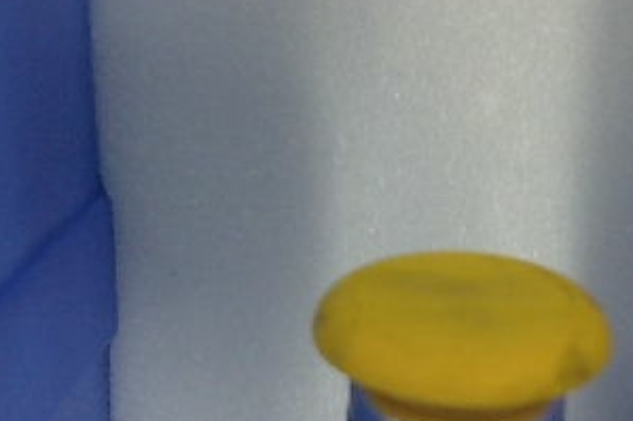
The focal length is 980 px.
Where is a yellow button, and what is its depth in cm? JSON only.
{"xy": [456, 337], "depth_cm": 14.3}
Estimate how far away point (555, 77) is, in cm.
19.6
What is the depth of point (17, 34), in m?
0.167
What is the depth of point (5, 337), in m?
0.166
